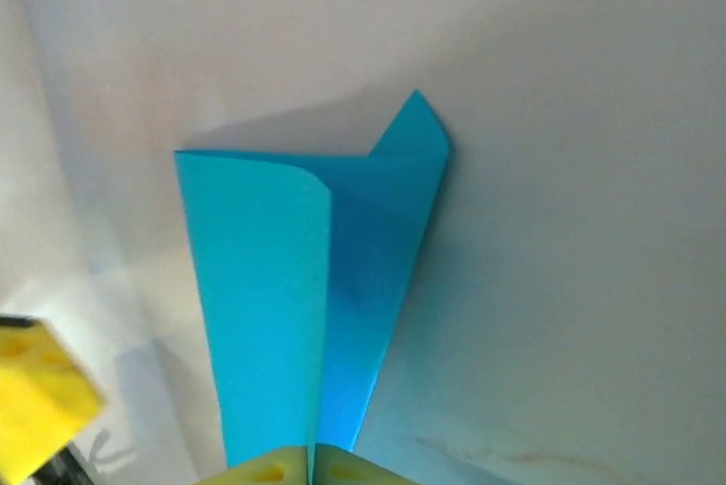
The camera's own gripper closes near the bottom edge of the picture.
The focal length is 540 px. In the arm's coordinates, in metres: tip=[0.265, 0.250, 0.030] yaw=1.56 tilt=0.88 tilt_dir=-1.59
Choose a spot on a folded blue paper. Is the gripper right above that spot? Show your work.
Folded blue paper: at (277, 283)
Going straight down, the gripper lands at: (391, 422)
Offset right in the picture ≈ -0.027 m
Offset up in the picture ≈ 0.023 m
Picture right, in the arm's axes = (cos(yaw), sin(yaw)) = (cos(1.56), sin(1.56)) = (0.011, 1.000)
Picture up, in the arm's axes = (-sin(yaw), cos(yaw)) = (-1.000, 0.011)
Move = offset right · picture right + offset up · picture up = -0.027 · (0.011, 1.000) + 0.023 · (-1.000, 0.011) = (-0.023, -0.027) m
Goal = tip + move = (0.265, 0.250) + (-0.023, -0.027) = (0.242, 0.223) m
Length of the move = √((-0.023)² + (-0.027)²) = 0.035 m
Lined up (within 0.02 m)? 0.035 ≥ 0.02, so no
